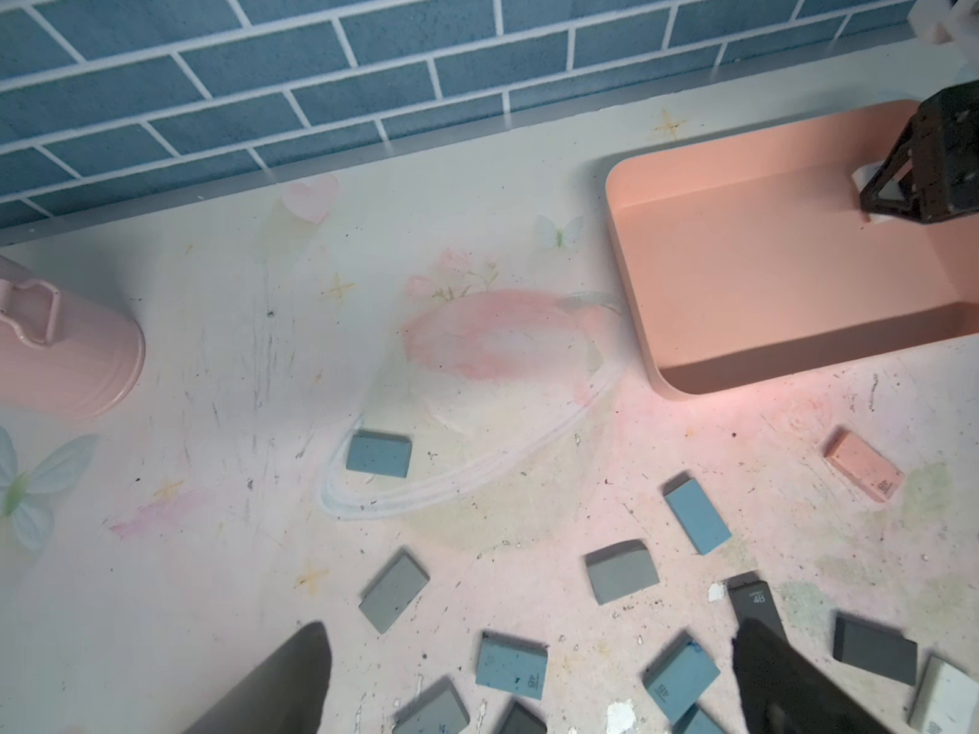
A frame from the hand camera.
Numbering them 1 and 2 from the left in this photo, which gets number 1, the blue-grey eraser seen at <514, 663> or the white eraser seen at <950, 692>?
the blue-grey eraser

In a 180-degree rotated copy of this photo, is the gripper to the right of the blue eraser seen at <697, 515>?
yes

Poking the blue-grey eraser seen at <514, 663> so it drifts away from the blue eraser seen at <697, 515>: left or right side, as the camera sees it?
right

